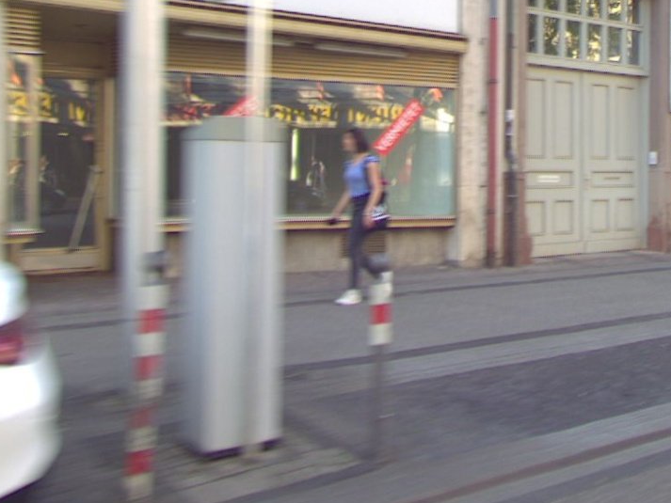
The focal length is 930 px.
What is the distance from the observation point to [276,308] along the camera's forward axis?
8.78 metres

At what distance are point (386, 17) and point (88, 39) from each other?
337 cm

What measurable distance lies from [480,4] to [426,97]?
1.35m

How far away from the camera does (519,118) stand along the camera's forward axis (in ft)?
39.2

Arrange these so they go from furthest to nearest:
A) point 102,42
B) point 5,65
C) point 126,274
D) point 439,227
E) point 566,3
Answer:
point 566,3 > point 439,227 > point 102,42 > point 5,65 > point 126,274

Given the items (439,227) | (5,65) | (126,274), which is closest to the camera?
(126,274)

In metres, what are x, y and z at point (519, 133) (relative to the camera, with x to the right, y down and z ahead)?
(2.41, -1.49, 12.00)

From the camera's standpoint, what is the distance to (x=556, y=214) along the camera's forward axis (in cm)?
1300

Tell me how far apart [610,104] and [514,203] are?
115 inches

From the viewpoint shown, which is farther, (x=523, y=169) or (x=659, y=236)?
(x=659, y=236)

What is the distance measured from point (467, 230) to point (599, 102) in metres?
3.43

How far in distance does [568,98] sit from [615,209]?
6.10 ft

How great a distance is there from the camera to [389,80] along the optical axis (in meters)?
11.1

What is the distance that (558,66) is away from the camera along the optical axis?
42.1 ft

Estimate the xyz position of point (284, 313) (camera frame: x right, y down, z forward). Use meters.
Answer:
(-0.44, 0.53, 8.64)

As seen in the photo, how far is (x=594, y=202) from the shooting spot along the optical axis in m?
13.4

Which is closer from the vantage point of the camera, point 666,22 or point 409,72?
point 409,72

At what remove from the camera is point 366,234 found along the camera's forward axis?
922 cm

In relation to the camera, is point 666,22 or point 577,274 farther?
point 666,22

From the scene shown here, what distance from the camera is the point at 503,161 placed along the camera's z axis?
1190cm

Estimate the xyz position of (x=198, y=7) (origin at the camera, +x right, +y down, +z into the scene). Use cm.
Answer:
(-136, -235, 941)

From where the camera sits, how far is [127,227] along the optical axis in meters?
5.94

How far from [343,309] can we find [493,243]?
354 cm
